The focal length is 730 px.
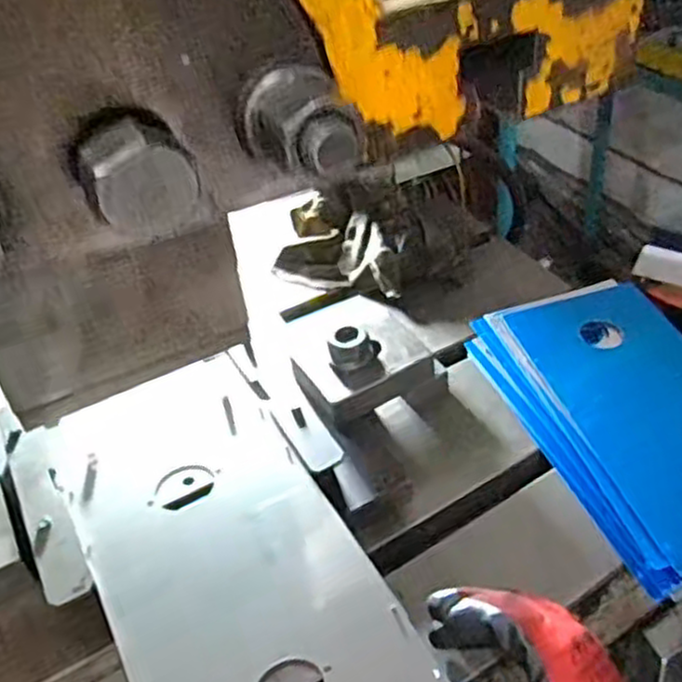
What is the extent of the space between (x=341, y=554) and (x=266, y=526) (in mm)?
57

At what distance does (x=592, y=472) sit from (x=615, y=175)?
1.945 m

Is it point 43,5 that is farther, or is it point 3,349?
point 3,349

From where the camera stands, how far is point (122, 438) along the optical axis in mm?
596

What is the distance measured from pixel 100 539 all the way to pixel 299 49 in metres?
0.384

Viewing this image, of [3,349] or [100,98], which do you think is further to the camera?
[3,349]

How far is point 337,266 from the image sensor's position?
31.77 inches

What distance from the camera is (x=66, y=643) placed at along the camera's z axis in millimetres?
533

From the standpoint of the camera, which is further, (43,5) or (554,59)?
(554,59)

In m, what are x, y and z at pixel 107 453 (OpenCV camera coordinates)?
(-0.165, 0.080, 0.585)

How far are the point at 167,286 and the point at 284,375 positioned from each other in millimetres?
157

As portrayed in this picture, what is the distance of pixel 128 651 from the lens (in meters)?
0.463

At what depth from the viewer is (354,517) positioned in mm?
565

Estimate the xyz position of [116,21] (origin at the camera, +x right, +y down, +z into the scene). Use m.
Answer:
(-0.064, -0.094, 0.224)

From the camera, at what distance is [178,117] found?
0.247m

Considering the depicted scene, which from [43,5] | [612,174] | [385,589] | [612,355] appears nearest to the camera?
[43,5]

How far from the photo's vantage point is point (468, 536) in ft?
1.845

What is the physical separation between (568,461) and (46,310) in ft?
1.251

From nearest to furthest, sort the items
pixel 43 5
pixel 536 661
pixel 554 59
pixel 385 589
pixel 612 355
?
pixel 43 5
pixel 554 59
pixel 536 661
pixel 385 589
pixel 612 355

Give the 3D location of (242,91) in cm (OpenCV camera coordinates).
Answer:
(-3.2, -8.4, 25.1)

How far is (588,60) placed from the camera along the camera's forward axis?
0.315 meters

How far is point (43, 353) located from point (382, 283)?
36.5cm

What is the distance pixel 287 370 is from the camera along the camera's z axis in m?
0.642
